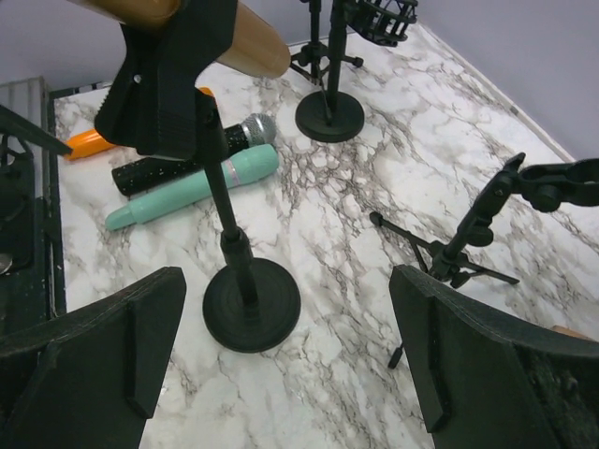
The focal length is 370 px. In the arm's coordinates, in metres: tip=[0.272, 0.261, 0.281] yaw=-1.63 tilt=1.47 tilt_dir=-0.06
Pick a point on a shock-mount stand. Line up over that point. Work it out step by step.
Shock-mount stand: at (547, 186)
Where the gripper would land: (286, 395)
Offset right in the picture ≈ 0.174 m
Offset up in the picture ≈ 0.090 m
Picture right, in the arm's axes = (cos(yaw), sin(yaw)) = (cos(-1.63), sin(-1.63)) = (-0.059, -0.998)
Picture up, in the arm's axes = (-sin(yaw), cos(yaw)) = (0.998, -0.059)
Move = offset right × picture right + offset up × picture up = 0.174 × (-0.059, -0.998) + 0.090 × (0.998, -0.059) = (0.080, -0.179) m
Target = tip + move = (0.272, 0.261) + (0.080, -0.179) = (0.352, 0.082) m
Distance to move = √(0.080² + (-0.179)²) = 0.196 m
Lined up before moving (within 0.02 m)? 0.196 ≥ 0.02, so no
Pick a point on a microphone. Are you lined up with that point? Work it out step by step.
Microphone: at (250, 166)
Where the gripper would land: (286, 395)
Offset right in the picture ≈ -0.052 m
Offset up in the picture ≈ 0.272 m
Picture right, in the arm's axes = (cos(yaw), sin(yaw)) = (cos(-1.63), sin(-1.63)) = (-0.059, -0.998)
Picture up, in the arm's axes = (-sin(yaw), cos(yaw)) = (0.998, -0.059)
Move = offset right × picture right + offset up × picture up = -0.052 × (-0.059, -0.998) + 0.272 × (0.998, -0.059) = (0.275, 0.036) m
Target = tip + move = (0.272, 0.261) + (0.275, 0.036) = (0.547, 0.297) m
Distance to move = √(0.275² + 0.036²) = 0.277 m
Lined up (within 0.02 m)? 0.277 ≥ 0.02, so no
